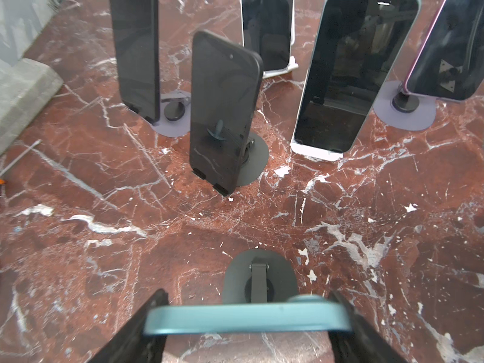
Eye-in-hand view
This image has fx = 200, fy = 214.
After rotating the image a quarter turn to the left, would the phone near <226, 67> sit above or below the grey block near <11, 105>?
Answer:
Above
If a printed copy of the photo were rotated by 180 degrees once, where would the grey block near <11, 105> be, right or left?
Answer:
Right
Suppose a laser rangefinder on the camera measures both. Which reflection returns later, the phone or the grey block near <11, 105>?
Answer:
The grey block
